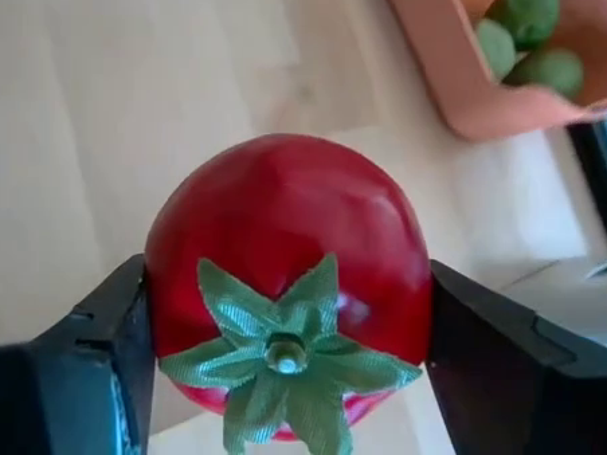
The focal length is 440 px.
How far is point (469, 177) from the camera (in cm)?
30.2
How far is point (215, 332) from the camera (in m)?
0.09
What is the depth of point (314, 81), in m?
0.27
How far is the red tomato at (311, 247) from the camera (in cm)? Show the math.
Actual span ~ 5.9 cm
Edge pixels: (147, 243), (425, 251)
Span in the image = sqrt((425 - 147)**2 + (251 - 243)**2) = 278 px
Depth = focal length * actual span / span in the image = 440 * 5.9 / 278 = 9.3 cm
